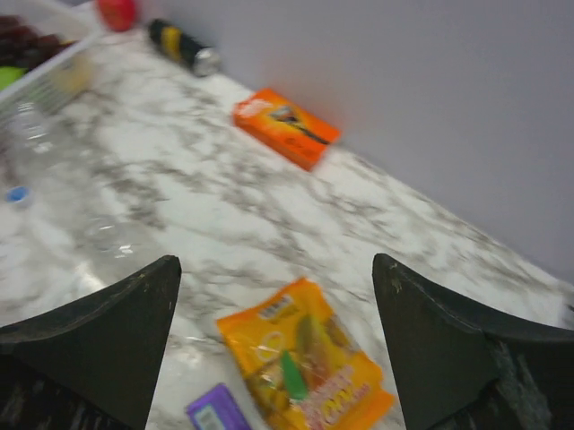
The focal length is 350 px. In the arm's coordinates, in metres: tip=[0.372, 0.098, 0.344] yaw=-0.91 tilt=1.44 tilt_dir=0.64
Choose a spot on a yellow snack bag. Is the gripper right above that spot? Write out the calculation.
Yellow snack bag: pixel (309, 380)
Spot straight below the gripper: (246, 370)
Gap right in the picture ≈ 0.067 m
Gap up in the picture ≈ -0.009 m
Picture right, in the arm's axes = (cos(yaw), sin(yaw)) = (cos(-0.91), sin(-0.91)) = (0.614, -0.790)
Picture up, in the arm's axes = (-sin(yaw), cos(yaw)) = (0.790, 0.614)
Move = gap right · picture right + gap up · picture up = 0.067 · (0.614, -0.790) + (-0.009) · (0.790, 0.614) = (0.034, -0.058) m
Goal = tip + move = (0.372, 0.098) + (0.034, -0.058) = (0.406, 0.040) m
Length of the move = √(0.034² + (-0.058)²) = 0.067 m
Lined up (within 0.02 m)? 0.067 ≥ 0.02, so no
